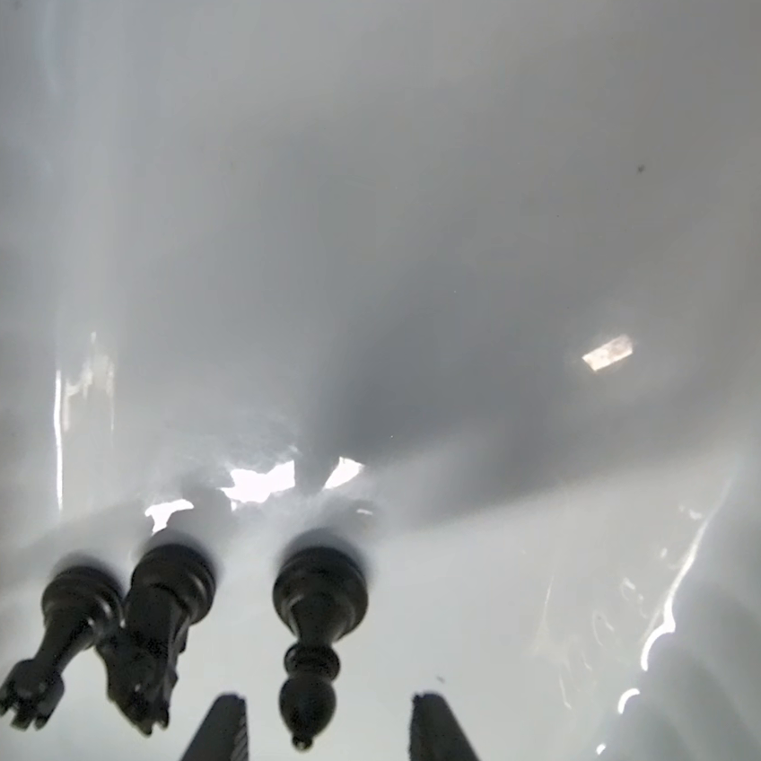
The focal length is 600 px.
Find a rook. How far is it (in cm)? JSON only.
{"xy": [63, 634], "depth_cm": 12.5}
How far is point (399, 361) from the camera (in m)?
0.112
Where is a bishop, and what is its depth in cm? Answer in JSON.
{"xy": [312, 623], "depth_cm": 11.4}
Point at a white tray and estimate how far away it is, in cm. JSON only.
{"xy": [417, 138], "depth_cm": 9.7}
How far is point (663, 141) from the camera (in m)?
0.093
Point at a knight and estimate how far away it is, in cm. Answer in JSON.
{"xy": [157, 623], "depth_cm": 11.8}
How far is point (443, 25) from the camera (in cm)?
9.0
